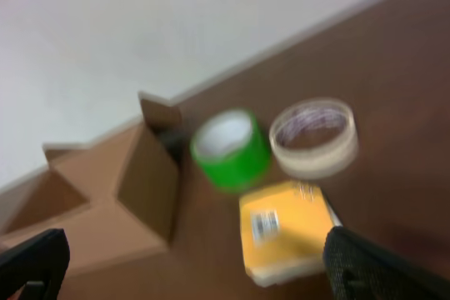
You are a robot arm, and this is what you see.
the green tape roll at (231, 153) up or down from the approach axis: down
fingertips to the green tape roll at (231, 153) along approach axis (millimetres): 195
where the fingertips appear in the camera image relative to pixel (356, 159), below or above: below
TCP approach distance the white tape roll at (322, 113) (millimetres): 240
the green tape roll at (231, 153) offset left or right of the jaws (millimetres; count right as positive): +39
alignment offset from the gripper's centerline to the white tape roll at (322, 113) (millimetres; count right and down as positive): [+151, +24]
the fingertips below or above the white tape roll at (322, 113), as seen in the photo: below
